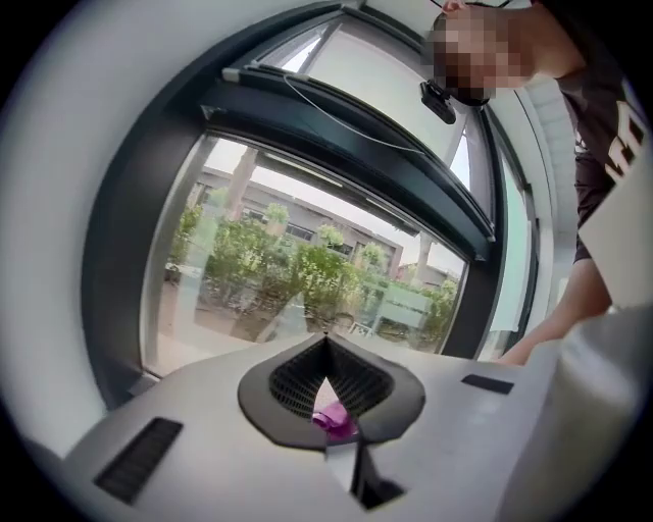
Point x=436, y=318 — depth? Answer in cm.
roughly 44.1 cm
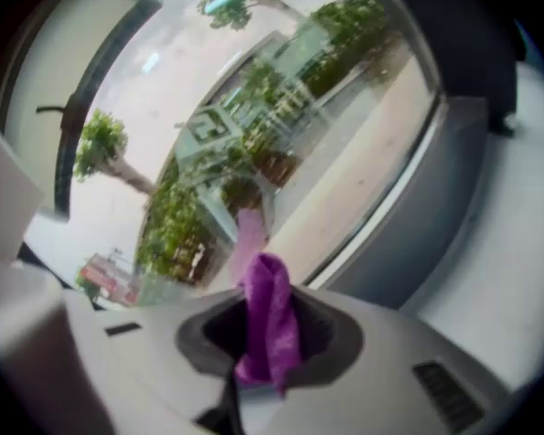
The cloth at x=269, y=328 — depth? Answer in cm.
roughly 8.1 cm
